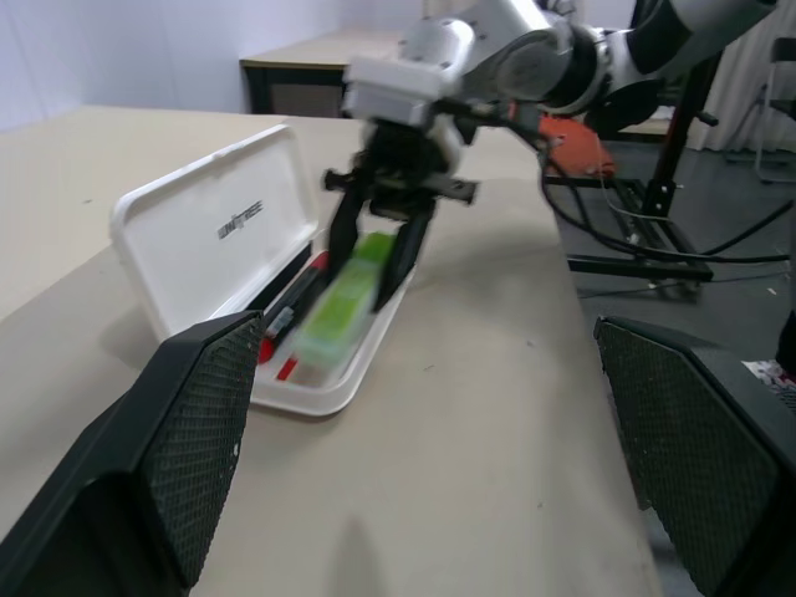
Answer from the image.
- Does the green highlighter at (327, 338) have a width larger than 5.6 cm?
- no
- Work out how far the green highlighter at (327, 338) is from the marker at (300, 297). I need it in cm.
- 6.7 cm
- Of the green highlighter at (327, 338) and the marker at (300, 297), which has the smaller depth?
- the green highlighter
